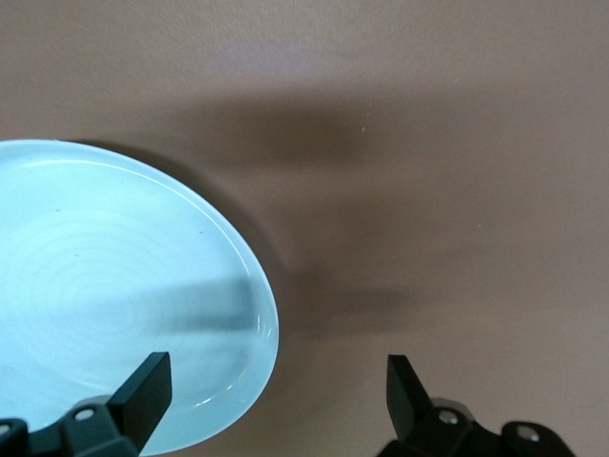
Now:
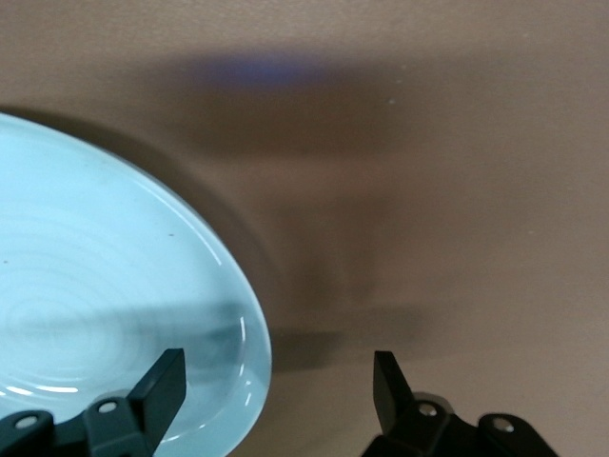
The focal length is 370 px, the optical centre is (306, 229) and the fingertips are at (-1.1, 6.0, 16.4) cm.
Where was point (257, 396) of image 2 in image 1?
[268, 361]
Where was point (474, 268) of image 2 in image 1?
[439, 255]
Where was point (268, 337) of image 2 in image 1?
[277, 314]
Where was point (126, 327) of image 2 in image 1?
[163, 306]
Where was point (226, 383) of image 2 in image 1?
[246, 346]
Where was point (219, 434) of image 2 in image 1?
[239, 396]
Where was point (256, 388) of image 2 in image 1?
[268, 354]
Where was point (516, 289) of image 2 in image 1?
[475, 272]
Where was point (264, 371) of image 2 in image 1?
[273, 340]
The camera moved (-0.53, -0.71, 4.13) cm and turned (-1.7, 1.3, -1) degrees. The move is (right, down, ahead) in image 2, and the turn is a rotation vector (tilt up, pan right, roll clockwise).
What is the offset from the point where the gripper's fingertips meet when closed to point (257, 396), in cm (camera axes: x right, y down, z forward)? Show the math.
Same point in image 1: (268, 361)
Lens distortion: small
Corrected for the turn = (268, 361) rotated by (1.7, -1.3, 1) degrees = (258, 348)
Shift in y = 348 - 396 = -48 px
Pixels from centre = 348 - 229 = 119 px
Depth = (focal length * move down - pixels from centre * move ahead) / shift = (370 * (-0.71) - 119 * 4.13) / (-48) = (-262.7 - 491.47) / (-48) = -754.17 / (-48) = 15.7 cm
Right of the camera = (x - centre x) * depth / focal length = (257 - 306) * 15.7 / 370 = -2.1 cm
Down from the camera = (y - centre y) * depth / focal length = (396 - 229) * 15.7 / 370 = 7.1 cm
From the fingertips = (right, down, depth) - fingertips = (-2.1, 7.1, 15.7) - (-1.1, 6.0, 16.4) = (-1.0, 1.1, -0.7) cm
If I closed now, would that point be between the fingertips? maybe
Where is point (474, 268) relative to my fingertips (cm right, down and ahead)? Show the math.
Same point in image 1: (439, 255)
Lens distortion: small
Corrected for the turn = (439, 255) rotated by (1.7, -1.3, 1) degrees = (429, 246)
Shift in x = 429 - 474 = -45 px
Pixels from centre = 429 - 306 = 123 px
Depth = (focal length * move right - pixels from centre * move ahead) / shift = (370 * (-0.53) - 123 * 4.13) / (-45) = (-196.1 - 507.99) / (-45) = -704.09 / (-45) = 15.6 cm
Right of the camera = (x - centre x) * depth / focal length = (474 - 306) * 15.6 / 370 = 7.1 cm
Down from the camera = (y - centre y) * depth / focal length = (268 - 229) * 15.6 / 370 = 1.6 cm
From the fingertips = (right, down, depth) - fingertips = (7.1, 1.6, 15.6) - (-1.1, 6.0, 16.4) = (8.2, -4.4, -0.8) cm
If I closed now, would that point be between the fingertips? no
